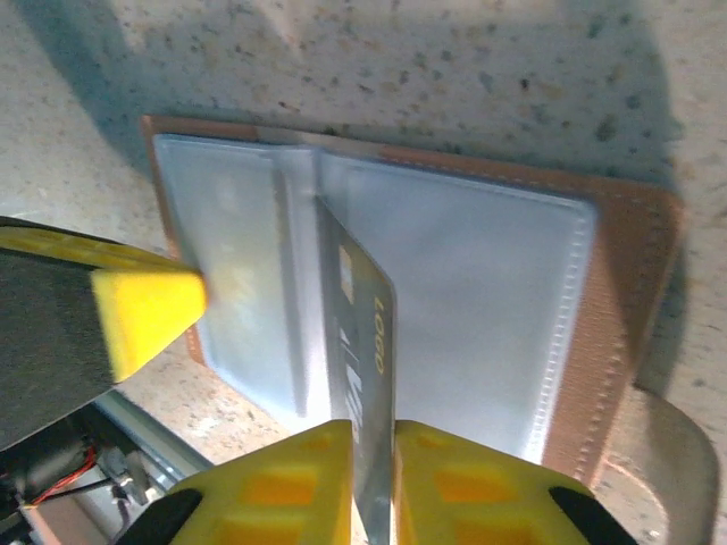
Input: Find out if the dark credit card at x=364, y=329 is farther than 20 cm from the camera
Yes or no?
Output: no
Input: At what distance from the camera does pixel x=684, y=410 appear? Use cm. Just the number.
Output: 8.5
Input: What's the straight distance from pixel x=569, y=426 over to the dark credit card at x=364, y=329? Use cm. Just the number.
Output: 4.8
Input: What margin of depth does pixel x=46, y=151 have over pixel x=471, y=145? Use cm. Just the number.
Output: 14.0
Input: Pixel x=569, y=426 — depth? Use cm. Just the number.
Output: 9.2
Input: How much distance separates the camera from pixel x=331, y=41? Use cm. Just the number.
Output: 10.1
